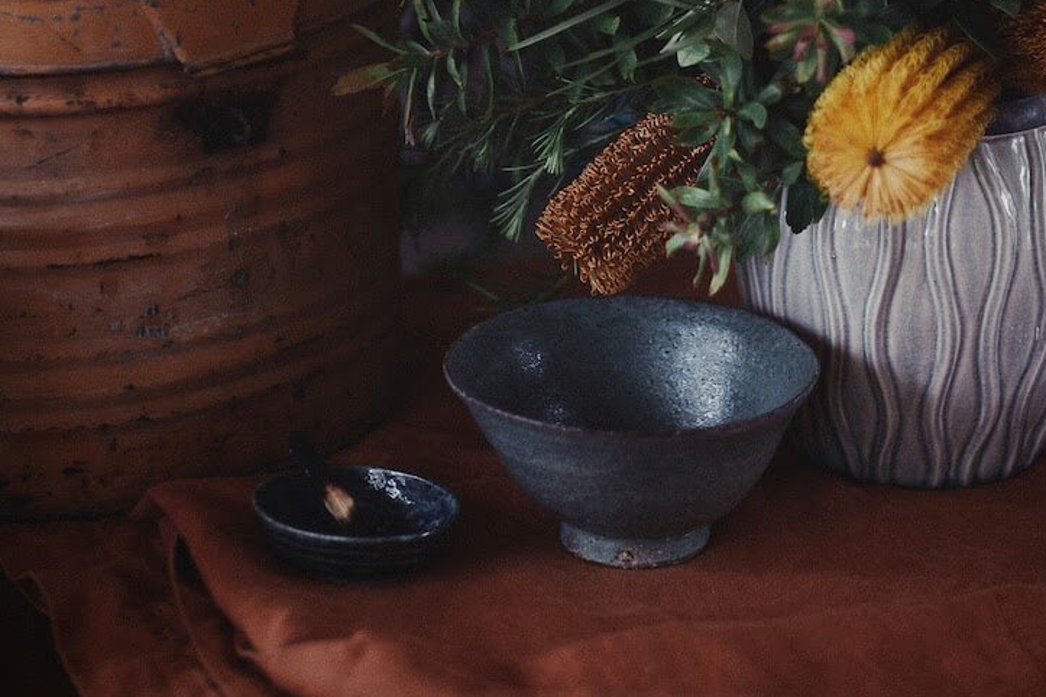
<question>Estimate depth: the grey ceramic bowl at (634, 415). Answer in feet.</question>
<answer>4.2 feet</answer>
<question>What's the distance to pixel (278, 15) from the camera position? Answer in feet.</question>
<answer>4.2 feet</answer>
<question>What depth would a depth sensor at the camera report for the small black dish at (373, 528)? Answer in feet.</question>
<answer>4.1 feet</answer>
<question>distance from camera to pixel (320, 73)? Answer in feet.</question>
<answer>4.3 feet</answer>
